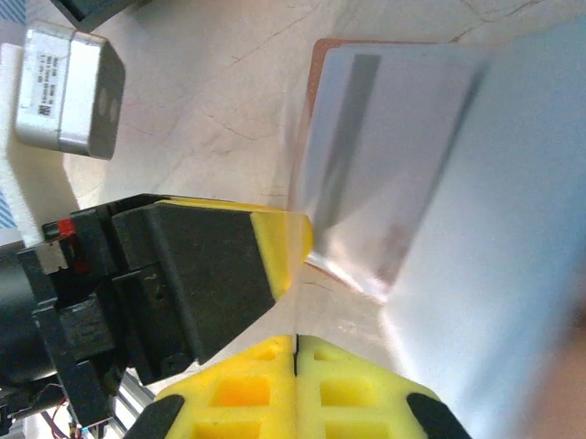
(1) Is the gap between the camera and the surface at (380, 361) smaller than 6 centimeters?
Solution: no
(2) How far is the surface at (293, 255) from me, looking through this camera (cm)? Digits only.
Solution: 15.8
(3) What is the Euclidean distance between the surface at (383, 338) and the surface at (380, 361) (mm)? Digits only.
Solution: 10
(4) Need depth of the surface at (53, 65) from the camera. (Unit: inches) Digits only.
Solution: 4.7
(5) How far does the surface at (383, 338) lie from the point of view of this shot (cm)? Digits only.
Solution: 15.1
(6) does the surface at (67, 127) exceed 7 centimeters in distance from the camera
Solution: yes
